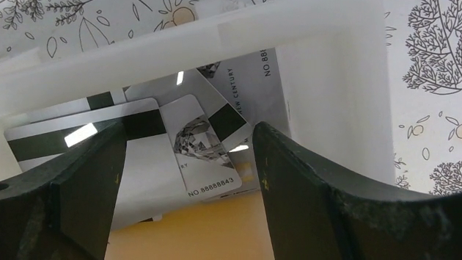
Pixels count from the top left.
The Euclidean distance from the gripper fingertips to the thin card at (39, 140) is eight centimetres.
